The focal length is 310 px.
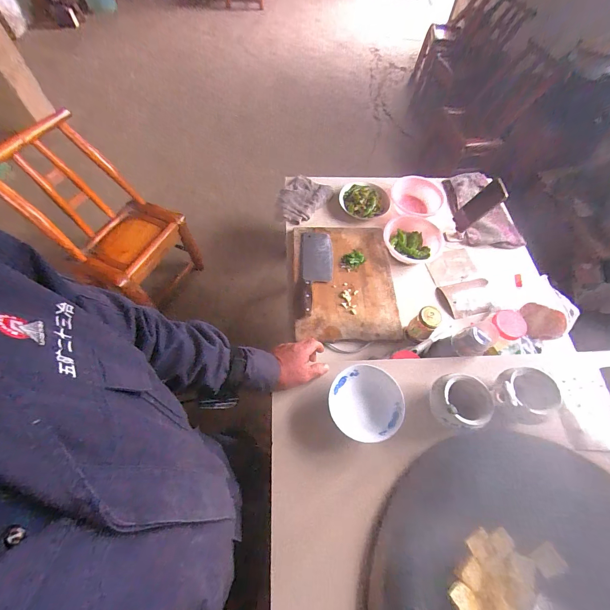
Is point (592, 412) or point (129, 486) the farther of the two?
point (592, 412)

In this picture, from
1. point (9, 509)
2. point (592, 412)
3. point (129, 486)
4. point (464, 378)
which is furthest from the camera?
point (592, 412)

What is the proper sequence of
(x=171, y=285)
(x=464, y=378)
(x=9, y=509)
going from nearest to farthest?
(x=9, y=509) → (x=464, y=378) → (x=171, y=285)

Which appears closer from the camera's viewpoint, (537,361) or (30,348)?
(30,348)

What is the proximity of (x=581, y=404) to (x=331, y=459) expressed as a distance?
51.6 cm

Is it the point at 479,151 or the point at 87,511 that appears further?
the point at 479,151

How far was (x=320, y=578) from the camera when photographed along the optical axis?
458mm

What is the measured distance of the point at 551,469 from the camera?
22.60 inches

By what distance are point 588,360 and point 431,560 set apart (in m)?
0.524

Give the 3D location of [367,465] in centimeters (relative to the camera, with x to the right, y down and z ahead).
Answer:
(11.0, 27.9, 53.7)

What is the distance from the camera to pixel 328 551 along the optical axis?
47.6 cm

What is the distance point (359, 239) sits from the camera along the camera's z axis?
39.58 inches

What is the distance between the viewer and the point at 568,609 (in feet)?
1.730

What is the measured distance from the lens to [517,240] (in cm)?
106.0

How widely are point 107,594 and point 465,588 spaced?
0.671m

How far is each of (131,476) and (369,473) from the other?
0.433 metres

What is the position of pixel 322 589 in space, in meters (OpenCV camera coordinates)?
(0.026, 0.414, 0.453)

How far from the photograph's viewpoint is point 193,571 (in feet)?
0.807

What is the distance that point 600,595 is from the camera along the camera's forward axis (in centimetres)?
51.5

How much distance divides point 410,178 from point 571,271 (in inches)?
53.40

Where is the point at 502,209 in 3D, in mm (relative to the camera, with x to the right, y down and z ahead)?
(727, -352, 1107)

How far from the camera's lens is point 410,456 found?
0.541 m

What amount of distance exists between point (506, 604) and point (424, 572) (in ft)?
0.562
